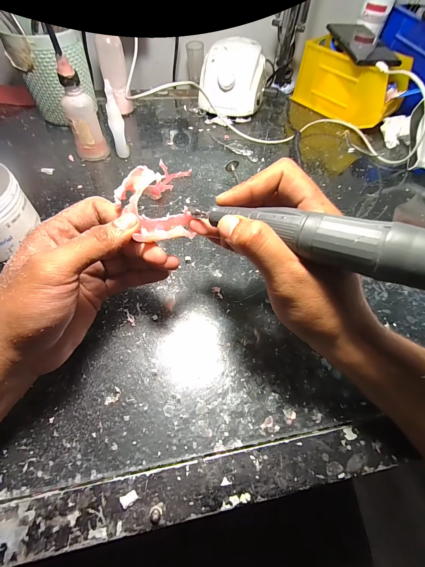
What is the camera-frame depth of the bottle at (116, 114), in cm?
34.5
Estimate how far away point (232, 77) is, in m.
0.407
